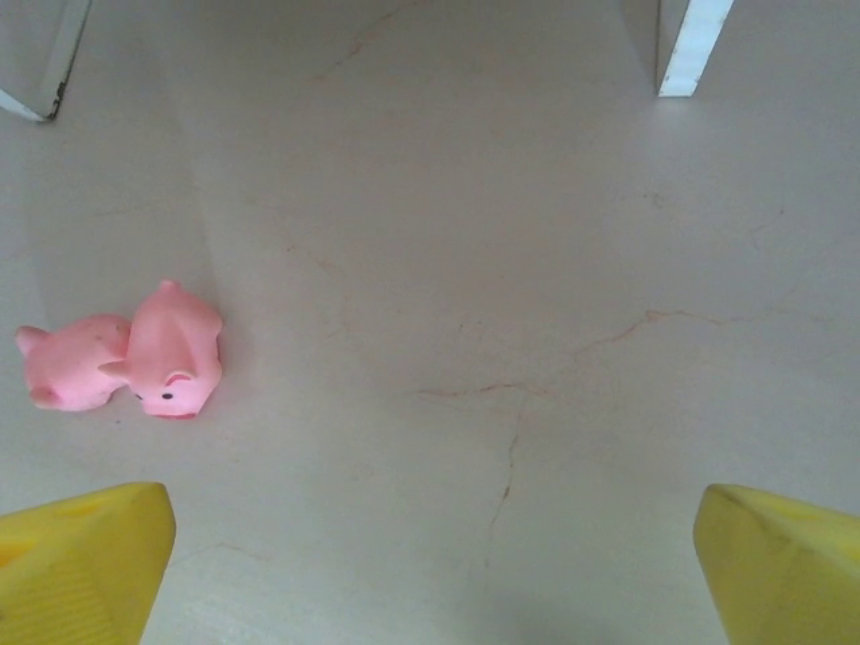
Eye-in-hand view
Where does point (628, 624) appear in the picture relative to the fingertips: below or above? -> below
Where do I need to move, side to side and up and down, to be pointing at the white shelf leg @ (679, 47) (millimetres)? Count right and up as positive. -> (+77, +76)
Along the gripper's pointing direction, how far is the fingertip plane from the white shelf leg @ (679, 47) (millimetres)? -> 119
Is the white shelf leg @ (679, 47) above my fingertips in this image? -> yes
